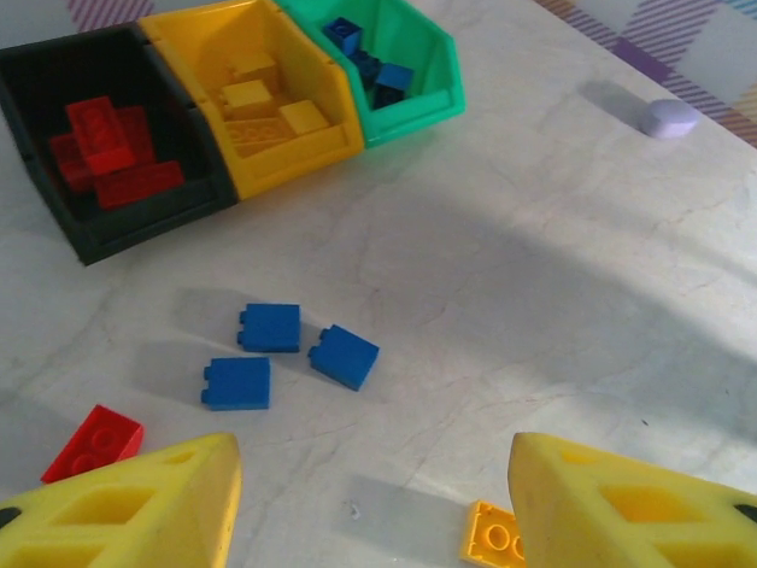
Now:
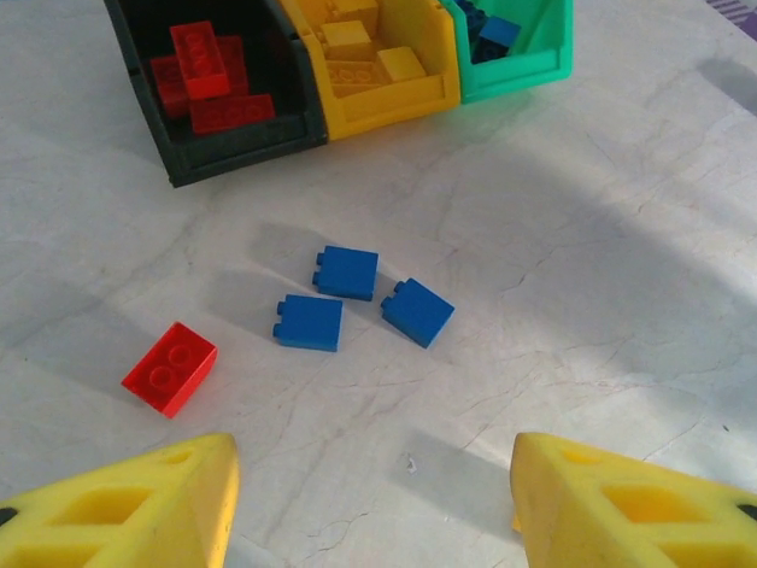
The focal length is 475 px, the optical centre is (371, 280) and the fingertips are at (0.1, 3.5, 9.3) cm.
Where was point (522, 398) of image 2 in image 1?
[455, 426]
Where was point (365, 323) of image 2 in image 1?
[295, 375]
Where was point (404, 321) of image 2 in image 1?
[333, 367]
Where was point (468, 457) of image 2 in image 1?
[410, 494]
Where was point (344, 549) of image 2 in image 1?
out of view
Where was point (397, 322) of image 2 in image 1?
[326, 369]
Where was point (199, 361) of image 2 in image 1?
[125, 442]
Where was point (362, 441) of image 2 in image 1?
[303, 496]
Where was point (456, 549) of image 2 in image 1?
out of view
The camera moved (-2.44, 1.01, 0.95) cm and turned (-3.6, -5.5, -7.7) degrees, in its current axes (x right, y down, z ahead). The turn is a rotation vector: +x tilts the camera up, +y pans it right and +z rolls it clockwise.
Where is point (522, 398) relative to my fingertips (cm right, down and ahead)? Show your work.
In image 1: (455, 426)
Lens distortion: small
With the camera's turn undone = (455, 426) rotated by (3.6, 5.5, 7.7) degrees = (482, 409)
Disparity in x = 482 − 522 = -40 px
Pixels from centre = 482 − 371 = 111 px
Depth = (focal length × move right − pixels from centre × move ahead) / disparity = (475 × (-2.44) − 111 × 0.95) / (-40) = (-1159 − 105.45) / (-40) = -1264.45 / (-40) = 31.6 cm
Right of the camera = (x − centre x) × depth / focal length = (522 − 371) × 31.6 / 475 = 10.0 cm
Down from the camera = (y − centre y) × depth / focal length = (398 − 280) × 31.6 / 475 = 7.9 cm
Offset = (right, down, depth) − fingertips = (10.0, 7.9, 31.6) − (0.1, 3.5, 9.3) = (9.9, 4.4, 22.3) cm
Between the fingers? no
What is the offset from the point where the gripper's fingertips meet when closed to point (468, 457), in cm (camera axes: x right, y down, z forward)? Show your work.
In image 1: (410, 494)
Lens distortion: small
With the camera's turn undone = (410, 494) rotated by (3.6, 5.5, 7.7) degrees = (428, 467)
Disparity in x = 428 − 468 = -40 px
Pixels from centre = 428 − 371 = 57 px
Depth = (focal length × move right − pixels from centre × move ahead) / disparity = (475 × (-2.44) − 57 × 0.95) / (-40) = (-1159 − 54.15) / (-40) = -1213.15 / (-40) = 30.3 cm
Right of the camera ≈ 6.2 cm
Down from the camera ≈ 11.4 cm
Offset = (right, down, depth) − fingertips = (6.2, 11.4, 30.3) − (0.1, 3.5, 9.3) = (6.1, 7.9, 21.0) cm
Between the fingers? no
